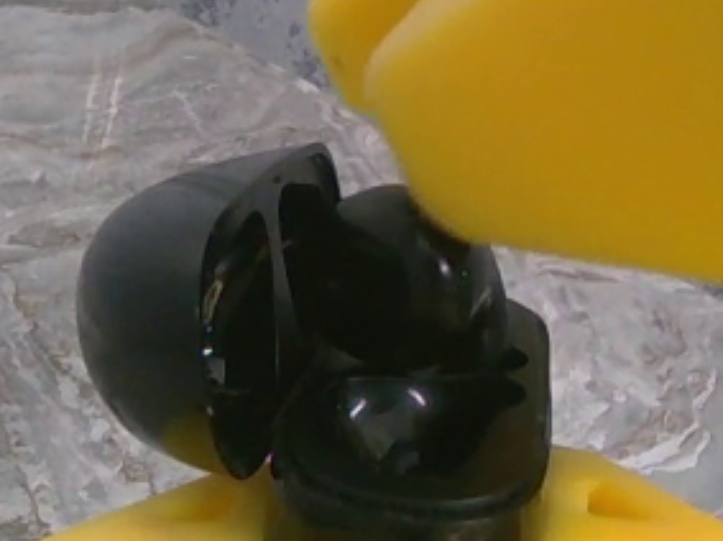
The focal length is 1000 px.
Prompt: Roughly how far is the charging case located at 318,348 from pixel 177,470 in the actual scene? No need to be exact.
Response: 33 cm.

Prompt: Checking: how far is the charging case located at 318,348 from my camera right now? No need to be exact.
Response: 8 cm.

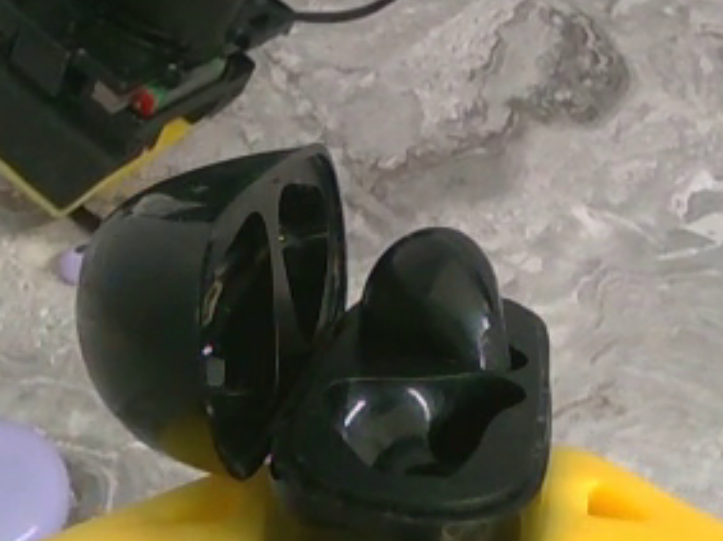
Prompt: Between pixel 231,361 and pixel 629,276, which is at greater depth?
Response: Pixel 629,276.

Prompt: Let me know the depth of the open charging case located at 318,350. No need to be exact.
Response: 8 cm.

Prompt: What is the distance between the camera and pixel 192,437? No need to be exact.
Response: 7 cm.

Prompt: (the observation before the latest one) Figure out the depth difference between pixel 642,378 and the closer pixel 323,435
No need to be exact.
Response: 45 cm.

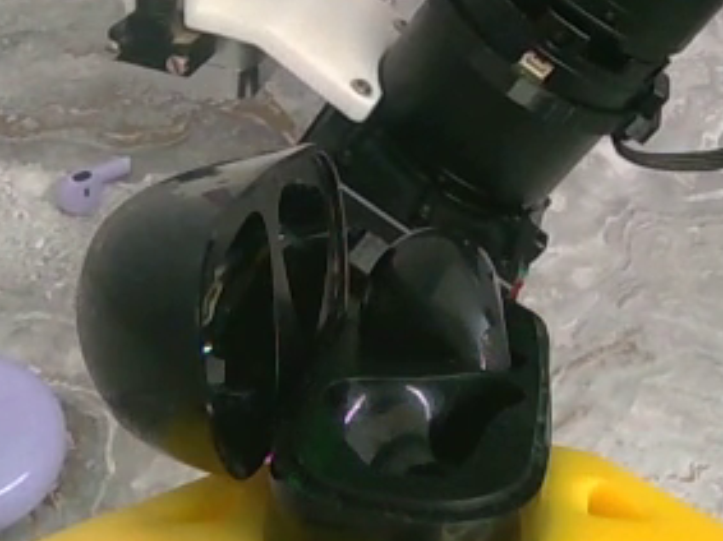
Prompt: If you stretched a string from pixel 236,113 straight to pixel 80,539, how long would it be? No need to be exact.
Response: 33 cm.

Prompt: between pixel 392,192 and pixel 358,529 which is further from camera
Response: Pixel 392,192.

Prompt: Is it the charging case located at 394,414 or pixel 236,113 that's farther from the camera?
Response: Pixel 236,113.

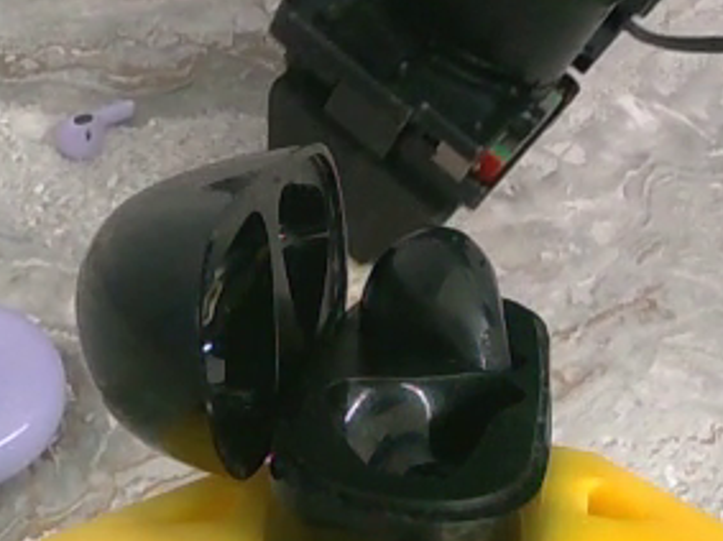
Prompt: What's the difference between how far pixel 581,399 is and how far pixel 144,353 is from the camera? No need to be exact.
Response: 26 cm.

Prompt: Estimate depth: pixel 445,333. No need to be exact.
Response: 8 cm.

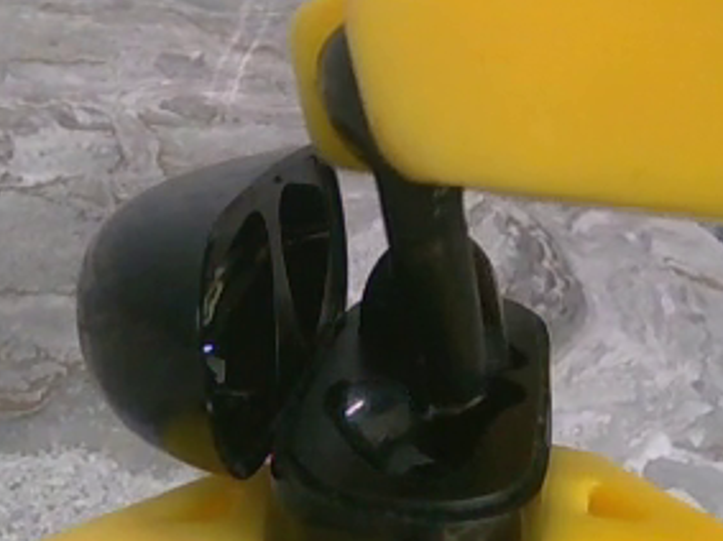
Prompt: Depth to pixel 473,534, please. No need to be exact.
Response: 6 cm.

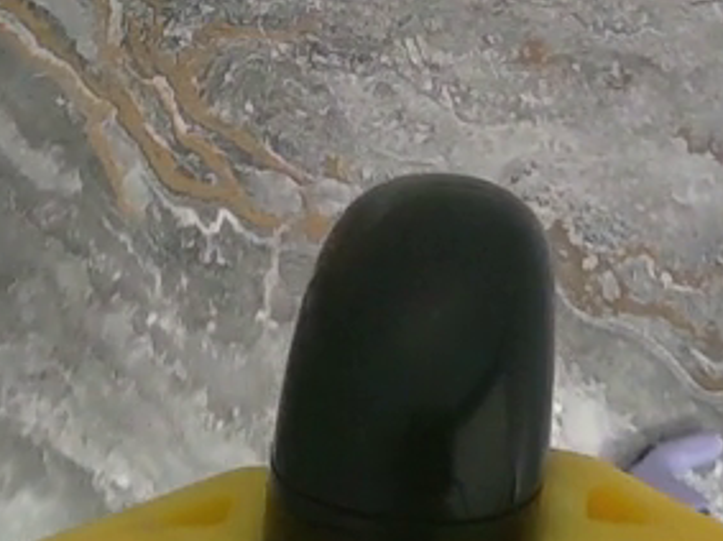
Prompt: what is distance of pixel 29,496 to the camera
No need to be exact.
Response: 14 cm.

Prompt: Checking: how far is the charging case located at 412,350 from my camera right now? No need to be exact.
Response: 7 cm.

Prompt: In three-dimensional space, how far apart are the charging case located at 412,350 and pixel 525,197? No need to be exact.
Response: 14 cm.

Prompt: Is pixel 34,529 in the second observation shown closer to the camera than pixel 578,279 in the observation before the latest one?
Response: Yes.

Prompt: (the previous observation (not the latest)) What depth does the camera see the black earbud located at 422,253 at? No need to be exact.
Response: 7 cm.

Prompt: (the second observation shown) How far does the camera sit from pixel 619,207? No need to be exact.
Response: 47 cm.

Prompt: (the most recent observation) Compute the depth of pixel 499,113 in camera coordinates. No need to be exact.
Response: 20 cm.

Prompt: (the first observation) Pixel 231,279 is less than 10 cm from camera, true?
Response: Yes.

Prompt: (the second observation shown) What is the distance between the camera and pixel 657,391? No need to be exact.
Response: 40 cm.

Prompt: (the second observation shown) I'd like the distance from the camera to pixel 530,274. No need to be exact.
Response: 42 cm.

